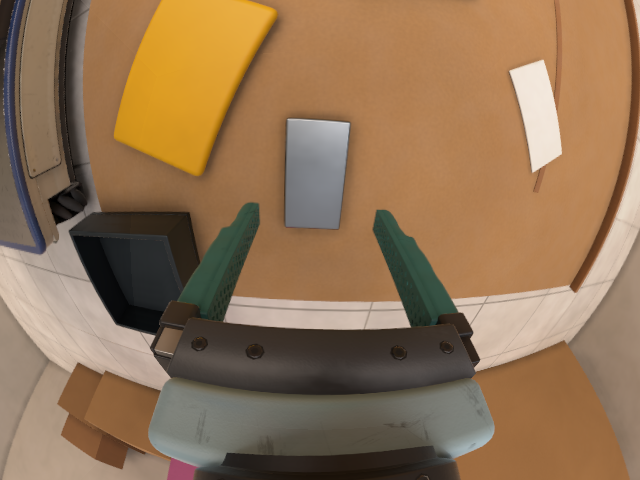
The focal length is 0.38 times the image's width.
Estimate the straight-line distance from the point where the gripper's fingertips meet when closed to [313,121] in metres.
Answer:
0.12

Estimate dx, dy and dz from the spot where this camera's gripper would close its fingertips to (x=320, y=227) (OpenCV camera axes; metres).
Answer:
(0.002, 0.001, 0.124)

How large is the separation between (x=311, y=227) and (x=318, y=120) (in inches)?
4.93

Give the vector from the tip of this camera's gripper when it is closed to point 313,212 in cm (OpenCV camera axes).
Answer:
(-0.6, -1.6, 11.3)

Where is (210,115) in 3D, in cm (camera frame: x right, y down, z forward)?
(-11.5, -13.1, 21.3)

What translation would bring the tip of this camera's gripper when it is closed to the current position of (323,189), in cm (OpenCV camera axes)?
(0.6, -4.0, 9.9)

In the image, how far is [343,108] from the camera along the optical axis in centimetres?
23.2

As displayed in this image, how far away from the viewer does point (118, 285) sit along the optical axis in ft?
1.12

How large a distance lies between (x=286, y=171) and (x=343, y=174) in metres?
0.06

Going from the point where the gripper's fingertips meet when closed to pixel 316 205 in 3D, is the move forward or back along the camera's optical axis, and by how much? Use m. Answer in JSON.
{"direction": "forward", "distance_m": 0.109}

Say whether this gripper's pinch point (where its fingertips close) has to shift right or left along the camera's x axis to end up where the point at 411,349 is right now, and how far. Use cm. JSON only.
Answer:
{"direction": "right", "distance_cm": 2.6}

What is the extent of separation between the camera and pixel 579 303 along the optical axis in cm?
57.2

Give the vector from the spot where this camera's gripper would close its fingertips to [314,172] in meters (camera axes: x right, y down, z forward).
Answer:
(-0.004, -0.057, 0.088)

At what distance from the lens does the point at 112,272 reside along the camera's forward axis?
12.85 inches

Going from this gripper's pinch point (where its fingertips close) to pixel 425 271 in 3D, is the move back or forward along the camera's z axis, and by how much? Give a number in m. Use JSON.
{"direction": "back", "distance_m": 0.063}

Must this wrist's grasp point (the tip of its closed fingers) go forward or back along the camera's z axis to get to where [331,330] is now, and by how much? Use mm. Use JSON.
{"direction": "back", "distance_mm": 105}

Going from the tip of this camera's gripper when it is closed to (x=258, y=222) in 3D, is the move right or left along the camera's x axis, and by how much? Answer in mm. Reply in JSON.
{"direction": "left", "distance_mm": 41}

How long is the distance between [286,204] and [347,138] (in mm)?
101

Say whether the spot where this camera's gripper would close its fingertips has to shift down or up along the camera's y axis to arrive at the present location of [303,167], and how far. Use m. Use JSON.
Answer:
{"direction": "up", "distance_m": 0.062}

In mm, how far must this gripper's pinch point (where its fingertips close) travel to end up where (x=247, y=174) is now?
144
